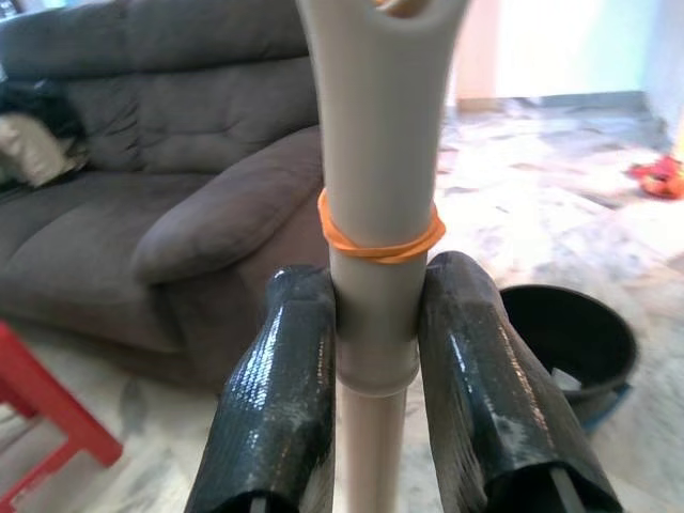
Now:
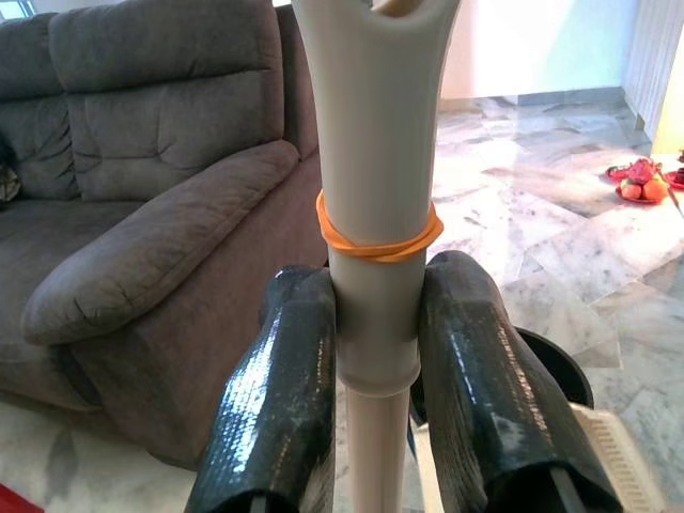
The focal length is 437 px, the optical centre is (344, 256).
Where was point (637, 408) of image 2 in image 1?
[667, 372]
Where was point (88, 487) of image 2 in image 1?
[161, 427]
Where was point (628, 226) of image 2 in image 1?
[653, 217]
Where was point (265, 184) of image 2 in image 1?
hidden
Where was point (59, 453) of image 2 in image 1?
[129, 399]
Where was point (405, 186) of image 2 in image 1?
on the gripper
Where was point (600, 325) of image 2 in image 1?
[628, 302]
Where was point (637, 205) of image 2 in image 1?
[661, 199]
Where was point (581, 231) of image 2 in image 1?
[608, 221]
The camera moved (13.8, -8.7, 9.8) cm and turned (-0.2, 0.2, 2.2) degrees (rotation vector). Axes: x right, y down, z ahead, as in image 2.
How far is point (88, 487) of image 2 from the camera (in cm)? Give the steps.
Same point in image 1: (161, 427)
Lens distortion: small
Without the rotation = (161, 427) rotated by (0.2, -0.2, -2.2) degrees = (166, 432)
Parallax in x = 166 - 88 = 78 px
Pixels from centre = 166 - 344 = -178 px
Depth = (focal length * move right - pixels from centre * move ahead) / parallax = (437 * 13.8 - (-178) * 9.8) / 78 = (6030.6 - (-1744.4)) / 78 = 7775 / 78 = 99.7 cm
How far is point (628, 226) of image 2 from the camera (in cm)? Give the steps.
Same point in image 1: (653, 217)
Lens distortion: small
Without the rotation = (653, 217) rotated by (0.2, -0.2, -2.2) degrees = (649, 204)
Parallax in y = 204 - 226 = -22 px
Pixels from centre = 204 - 256 = -52 px
Depth = (focal length * move down - pixels from centre * move ahead) / parallax = (437 * (-8.7) - (-52) * 9.8) / (-22) = (-3801.9 - (-509.6)) / (-22) = -3292.3 / (-22) = 149.7 cm
